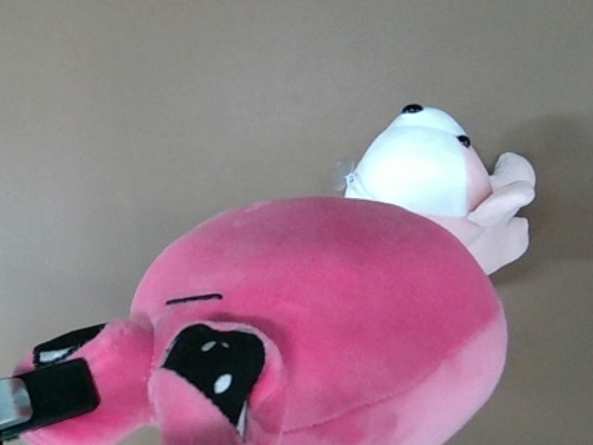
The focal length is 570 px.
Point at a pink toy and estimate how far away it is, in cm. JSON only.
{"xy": [329, 325], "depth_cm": 22.0}
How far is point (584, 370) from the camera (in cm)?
49.7
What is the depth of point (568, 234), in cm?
48.2
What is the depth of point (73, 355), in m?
0.267
